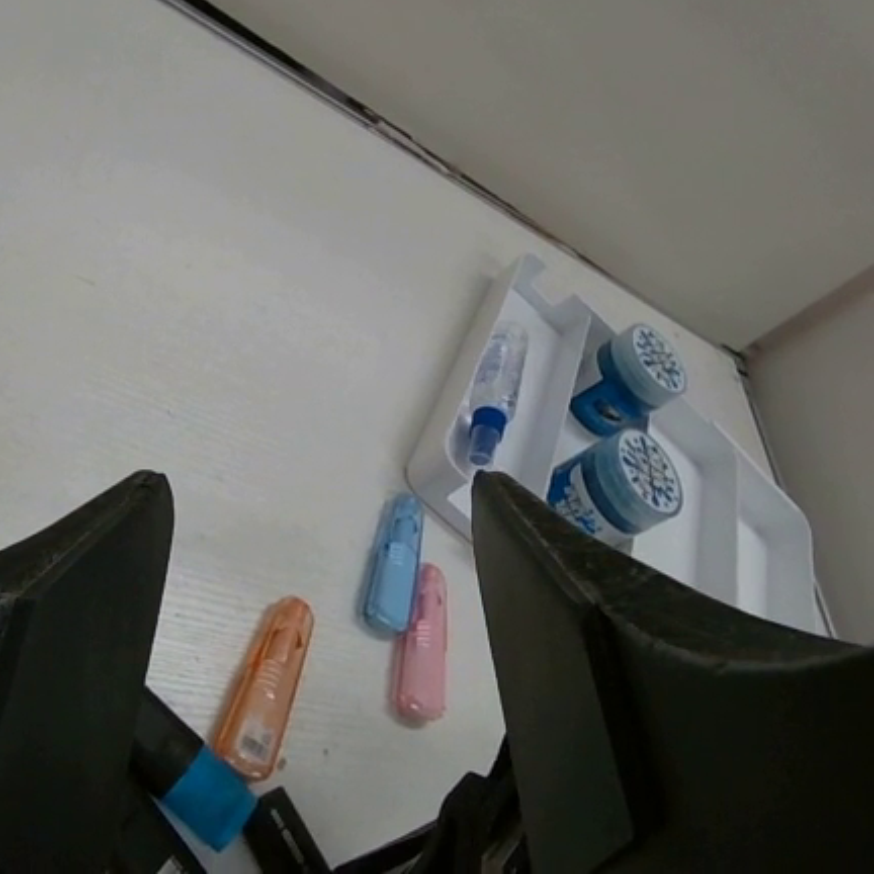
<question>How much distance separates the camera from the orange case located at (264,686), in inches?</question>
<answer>About 13.5 inches</answer>
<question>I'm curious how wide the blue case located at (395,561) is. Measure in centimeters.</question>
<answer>About 2.7 centimeters</answer>
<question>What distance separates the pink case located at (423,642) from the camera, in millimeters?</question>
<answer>About 409 millimeters</answer>
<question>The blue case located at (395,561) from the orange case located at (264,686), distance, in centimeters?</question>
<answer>About 10.9 centimeters</answer>
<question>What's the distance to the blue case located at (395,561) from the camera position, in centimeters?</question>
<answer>About 42.3 centimeters</answer>
